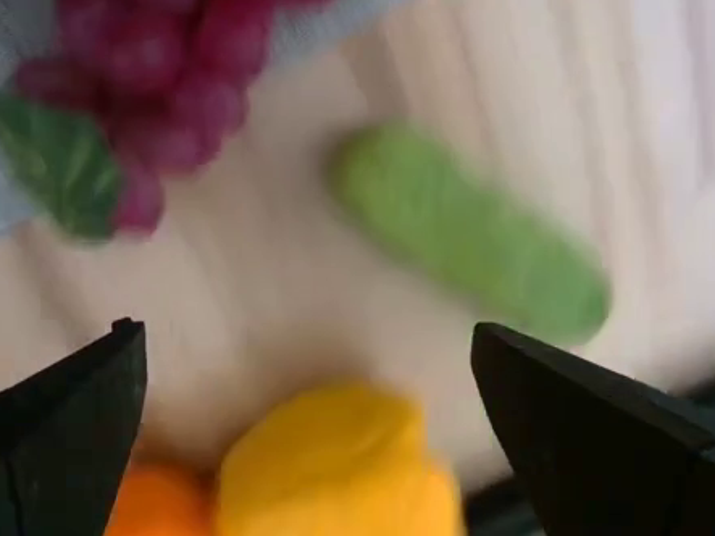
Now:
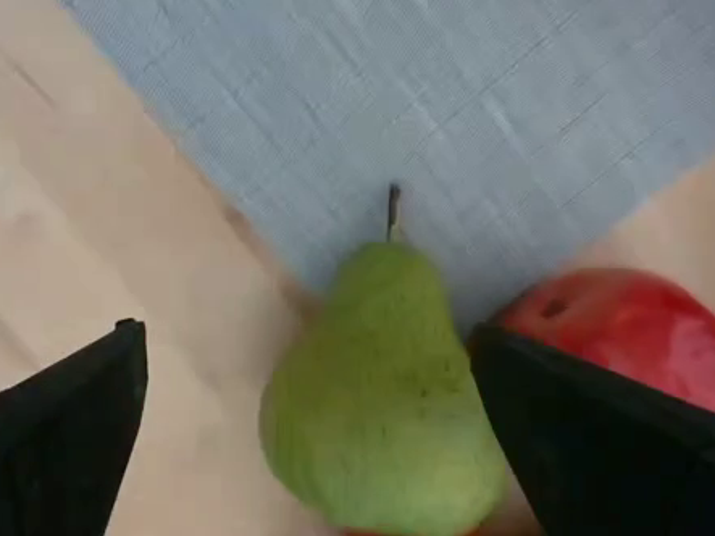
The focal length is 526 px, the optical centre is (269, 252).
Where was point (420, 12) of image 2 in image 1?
out of view
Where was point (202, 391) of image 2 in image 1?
out of view
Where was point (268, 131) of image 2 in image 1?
out of view
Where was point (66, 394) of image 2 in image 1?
on the gripper
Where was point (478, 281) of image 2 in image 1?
out of view
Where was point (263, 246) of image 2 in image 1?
out of view
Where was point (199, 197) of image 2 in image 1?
out of view
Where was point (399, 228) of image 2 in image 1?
out of view
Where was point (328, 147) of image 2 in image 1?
out of view
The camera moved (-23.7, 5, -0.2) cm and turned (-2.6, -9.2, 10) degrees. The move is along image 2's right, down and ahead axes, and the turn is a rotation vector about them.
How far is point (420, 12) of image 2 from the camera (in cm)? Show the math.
In image 1: out of view, so can't triangulate
Estimated depth ≈ 17.5 cm
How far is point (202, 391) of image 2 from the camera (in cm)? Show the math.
In image 1: out of view, so can't triangulate
Estimated depth ≈ 20.8 cm
